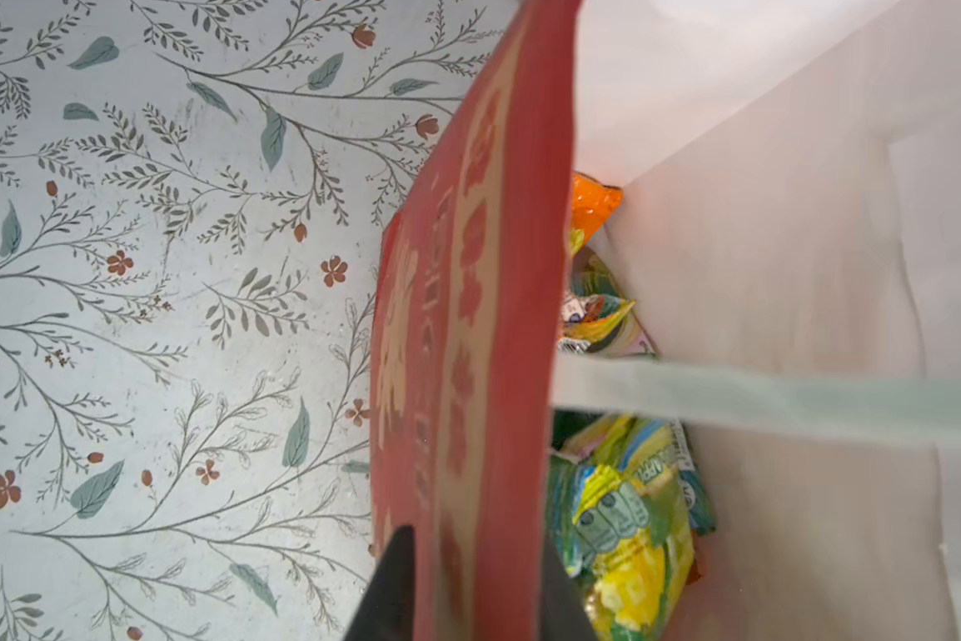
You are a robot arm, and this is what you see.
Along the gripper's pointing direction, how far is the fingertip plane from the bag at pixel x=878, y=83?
~60 mm
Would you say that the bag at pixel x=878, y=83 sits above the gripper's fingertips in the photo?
Yes
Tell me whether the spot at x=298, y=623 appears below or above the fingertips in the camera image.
Below
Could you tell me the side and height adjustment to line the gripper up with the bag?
Right 90 mm, up 61 mm
